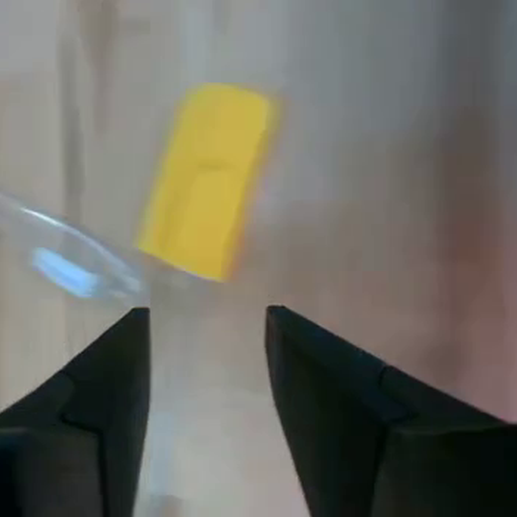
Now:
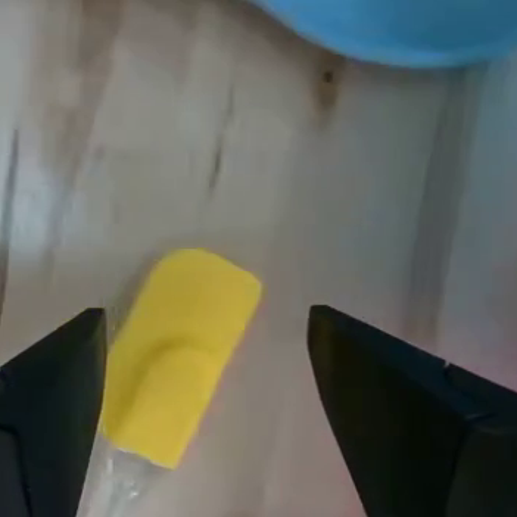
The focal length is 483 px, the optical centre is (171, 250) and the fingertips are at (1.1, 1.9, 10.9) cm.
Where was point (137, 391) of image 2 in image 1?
[181, 210]
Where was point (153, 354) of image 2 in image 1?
[190, 178]
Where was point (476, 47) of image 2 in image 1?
out of view
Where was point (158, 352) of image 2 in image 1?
[193, 175]
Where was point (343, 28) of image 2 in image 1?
out of view
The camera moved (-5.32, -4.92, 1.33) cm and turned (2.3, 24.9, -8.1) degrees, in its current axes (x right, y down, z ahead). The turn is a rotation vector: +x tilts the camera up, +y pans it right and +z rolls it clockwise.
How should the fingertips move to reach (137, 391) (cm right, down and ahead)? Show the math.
Same point in image 1: (181, 210)
Lens distortion: small
Without the rotation = (181, 210) rotated by (-2.3, -24.9, 8.1) degrees = (-35, 213)
Parallax in y = 213 - 391 = -178 px
Pixels from centre = 213 - 250 = -37 px
Depth = (focal length · move down - pixels from centre · move ahead) / parallax = (483 · (-4.92) - (-37) · 1.33) / (-178) = (-2376.36 - (-49.21)) / (-178) = -2327.15 / (-178) = 13.1 cm
Right of the camera = (x - centre x) · depth / focal length = (137 - 171) · 13.1 / 483 = -0.9 cm
Down from the camera = (y - centre y) · depth / focal length = (391 - 250) · 13.1 / 483 = 3.8 cm
Offset = (right, down, depth) - fingertips = (-0.9, 3.8, 13.1) - (1.1, 1.9, 10.9) = (-2.0, 1.9, 2.2) cm
If I closed now, would that point be between the fingertips? no
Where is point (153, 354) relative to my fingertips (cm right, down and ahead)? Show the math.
Same point in image 1: (190, 178)
Lens distortion: small
Without the rotation = (190, 178) rotated by (-2.3, -24.9, 8.1) degrees = (-19, 181)
Parallax in y = 181 - 354 = -173 px
Pixels from centre = 181 - 250 = -69 px
Depth = (focal length · move down - pixels from centre · move ahead) / parallax = (483 · (-4.92) - (-69) · 1.33) / (-173) = (-2376.36 - (-91.77)) / (-173) = -2284.59 / (-173) = 13.2 cm
Right of the camera = (x - centre x) · depth / focal length = (153 - 171) · 13.2 / 483 = -0.5 cm
Down from the camera = (y - centre y) · depth / focal length = (354 - 250) · 13.2 / 483 = 2.8 cm
Offset = (right, down, depth) - fingertips = (-0.5, 2.8, 13.2) - (1.1, 1.9, 10.9) = (-1.6, 0.9, 2.3) cm
If I closed now, would that point be between the fingertips? no
